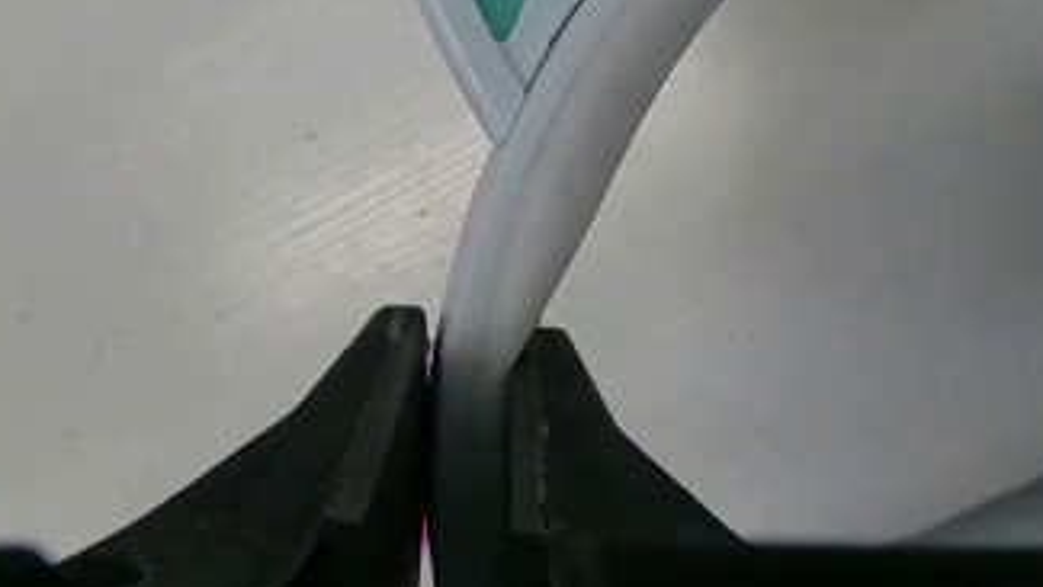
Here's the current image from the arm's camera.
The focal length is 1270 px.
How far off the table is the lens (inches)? Roughly 13.5 in.
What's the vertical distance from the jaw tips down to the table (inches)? Roughly 7.9 in.
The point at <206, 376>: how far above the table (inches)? Roughly 0.0 in.
